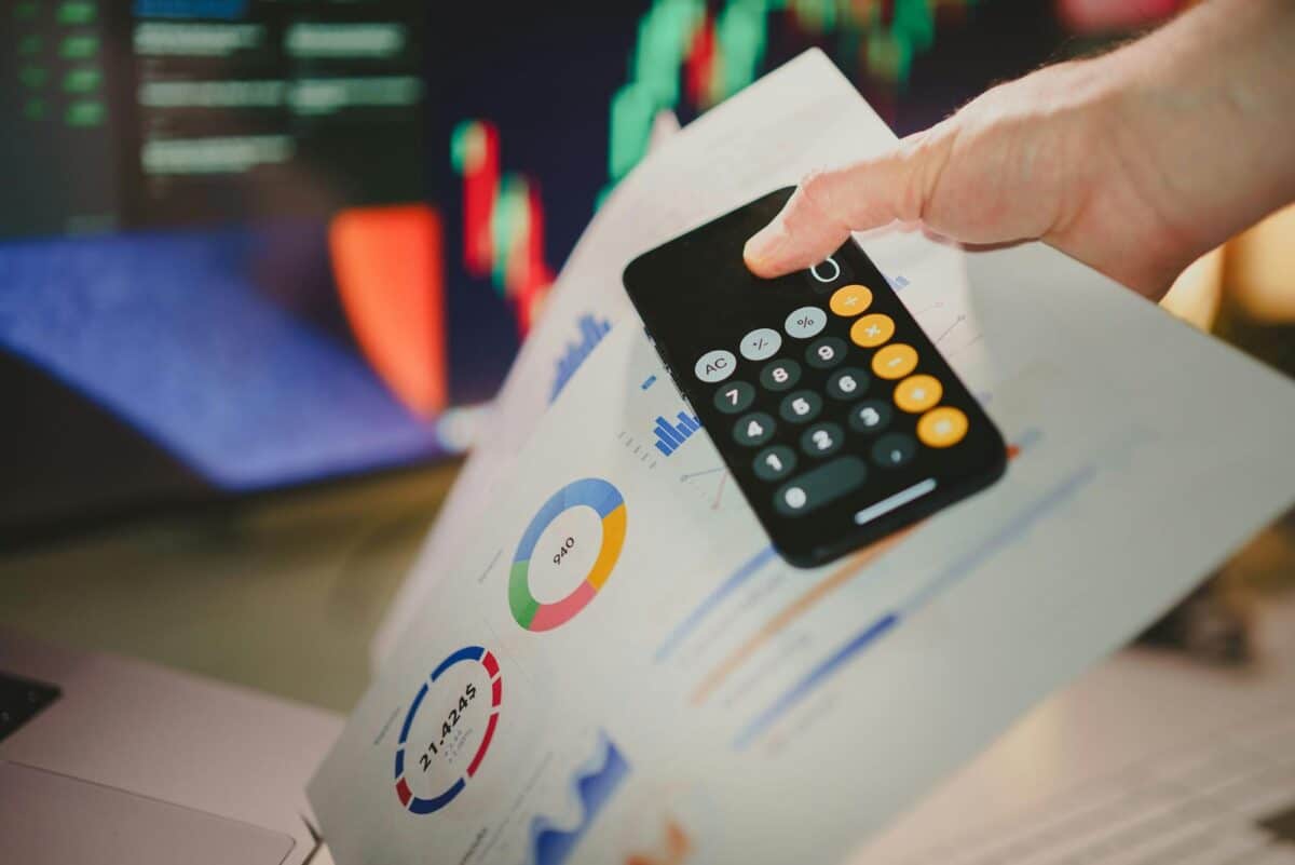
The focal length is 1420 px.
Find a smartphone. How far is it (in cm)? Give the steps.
Position in the image: (812, 388)
Endpoints: (662, 245), (939, 509)
Apparent span = √((939 - 662)² + (509 - 245)²) = 383 px
True span ≈ 13.2 cm
Depth = focal length × true span / apparent span = 1420 × 13.2 / 383 = 48.9 cm
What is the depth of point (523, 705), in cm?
49.8
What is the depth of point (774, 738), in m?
0.437
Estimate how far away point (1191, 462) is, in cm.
42.7
